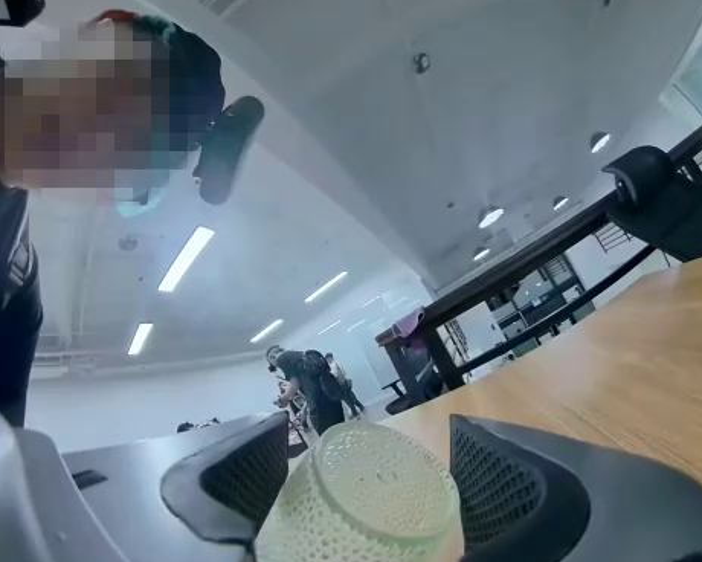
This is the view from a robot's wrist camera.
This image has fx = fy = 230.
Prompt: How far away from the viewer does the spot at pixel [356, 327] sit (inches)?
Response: approx. 235.4 in

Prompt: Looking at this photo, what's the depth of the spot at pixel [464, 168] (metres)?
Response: approx. 4.125 m

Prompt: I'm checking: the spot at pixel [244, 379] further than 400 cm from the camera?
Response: yes

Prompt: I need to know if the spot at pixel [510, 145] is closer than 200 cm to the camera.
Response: no

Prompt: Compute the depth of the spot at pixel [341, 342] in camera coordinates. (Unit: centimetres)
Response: approx. 608.1 cm

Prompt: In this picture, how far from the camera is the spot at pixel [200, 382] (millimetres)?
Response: approx. 5210 mm

